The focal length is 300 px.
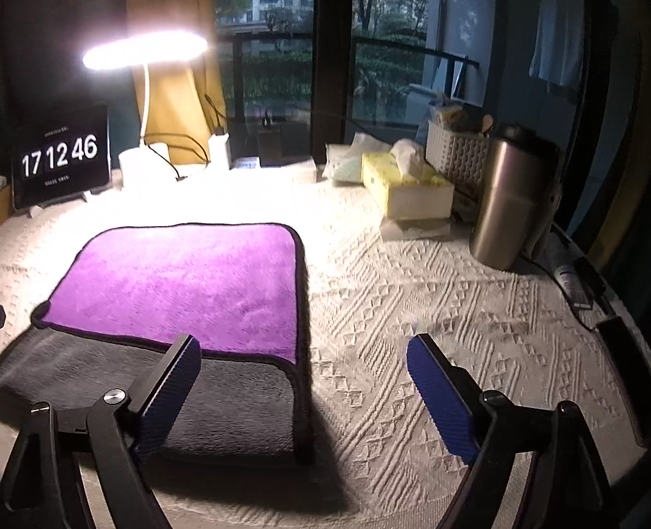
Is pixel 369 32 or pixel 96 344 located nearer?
pixel 96 344

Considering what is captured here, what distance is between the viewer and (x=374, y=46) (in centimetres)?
171.9

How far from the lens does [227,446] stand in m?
0.142

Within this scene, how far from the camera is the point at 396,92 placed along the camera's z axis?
204.3cm

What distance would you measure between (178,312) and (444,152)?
440mm

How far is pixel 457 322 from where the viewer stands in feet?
0.840

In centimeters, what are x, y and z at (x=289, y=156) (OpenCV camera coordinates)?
(-6.3, -19.1, 49.8)

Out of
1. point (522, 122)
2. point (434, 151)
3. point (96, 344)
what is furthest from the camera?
point (522, 122)

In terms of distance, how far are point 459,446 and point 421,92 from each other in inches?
100.93

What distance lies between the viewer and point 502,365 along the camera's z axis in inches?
8.59

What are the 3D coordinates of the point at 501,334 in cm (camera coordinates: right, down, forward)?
(17.1, 6.8, 24.4)

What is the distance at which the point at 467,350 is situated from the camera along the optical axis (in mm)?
233

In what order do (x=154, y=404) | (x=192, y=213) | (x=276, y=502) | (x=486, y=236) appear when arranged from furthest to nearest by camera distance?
(x=192, y=213), (x=486, y=236), (x=276, y=502), (x=154, y=404)

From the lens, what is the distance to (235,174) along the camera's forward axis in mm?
454

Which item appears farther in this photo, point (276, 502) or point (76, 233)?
point (76, 233)

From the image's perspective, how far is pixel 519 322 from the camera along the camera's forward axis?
0.254m

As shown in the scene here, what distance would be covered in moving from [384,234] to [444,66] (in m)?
2.211

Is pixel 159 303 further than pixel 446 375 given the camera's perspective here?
Yes

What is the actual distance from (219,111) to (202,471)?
0.533 meters

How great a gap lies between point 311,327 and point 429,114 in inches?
17.25

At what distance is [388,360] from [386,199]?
194 millimetres

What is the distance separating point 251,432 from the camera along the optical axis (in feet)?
0.497

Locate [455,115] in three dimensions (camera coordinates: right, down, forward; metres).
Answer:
(0.217, -0.240, 0.407)
